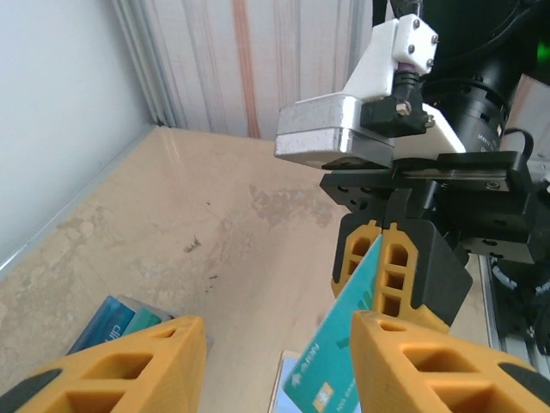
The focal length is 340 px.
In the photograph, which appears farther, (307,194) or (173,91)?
(173,91)

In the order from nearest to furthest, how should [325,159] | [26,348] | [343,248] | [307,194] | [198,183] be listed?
[325,159] < [343,248] < [26,348] < [307,194] < [198,183]

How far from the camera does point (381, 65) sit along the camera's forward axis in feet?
0.407

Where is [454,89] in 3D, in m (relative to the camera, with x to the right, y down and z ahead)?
(0.104, -0.065, 0.188)

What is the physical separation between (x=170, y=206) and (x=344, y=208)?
317mm

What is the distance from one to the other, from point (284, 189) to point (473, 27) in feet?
1.575

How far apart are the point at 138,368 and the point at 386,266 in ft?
0.403

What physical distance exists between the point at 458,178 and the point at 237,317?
0.370 m

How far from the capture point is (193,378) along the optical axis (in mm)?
84

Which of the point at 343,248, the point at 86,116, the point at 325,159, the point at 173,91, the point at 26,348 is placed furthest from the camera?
the point at 173,91

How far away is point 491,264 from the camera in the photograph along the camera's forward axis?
0.479 metres

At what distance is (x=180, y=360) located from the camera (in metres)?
0.074

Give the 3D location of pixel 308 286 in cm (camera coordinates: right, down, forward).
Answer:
(5.3, 11.9, 48.3)

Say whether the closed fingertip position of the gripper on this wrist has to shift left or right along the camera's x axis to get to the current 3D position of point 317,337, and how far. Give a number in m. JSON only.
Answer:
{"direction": "right", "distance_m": 0.018}

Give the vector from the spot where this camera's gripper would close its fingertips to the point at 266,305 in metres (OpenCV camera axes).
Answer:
(-0.007, 0.107, 0.374)

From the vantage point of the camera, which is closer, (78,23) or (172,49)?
(78,23)

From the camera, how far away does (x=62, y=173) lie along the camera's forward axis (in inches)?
27.91

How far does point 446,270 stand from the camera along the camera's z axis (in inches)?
6.21

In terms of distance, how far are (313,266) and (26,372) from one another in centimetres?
40.3

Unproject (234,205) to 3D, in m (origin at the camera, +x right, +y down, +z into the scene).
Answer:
(-0.068, 0.002, 0.616)

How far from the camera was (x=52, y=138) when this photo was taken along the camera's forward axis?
674mm

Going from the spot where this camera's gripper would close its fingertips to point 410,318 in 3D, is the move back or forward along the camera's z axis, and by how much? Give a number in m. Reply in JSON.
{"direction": "forward", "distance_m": 0.054}

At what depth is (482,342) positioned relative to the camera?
41.1cm

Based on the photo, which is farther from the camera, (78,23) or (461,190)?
(78,23)

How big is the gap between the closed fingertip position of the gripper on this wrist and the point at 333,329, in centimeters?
5.9

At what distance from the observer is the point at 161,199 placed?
2.103ft

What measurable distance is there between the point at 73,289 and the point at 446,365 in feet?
1.840
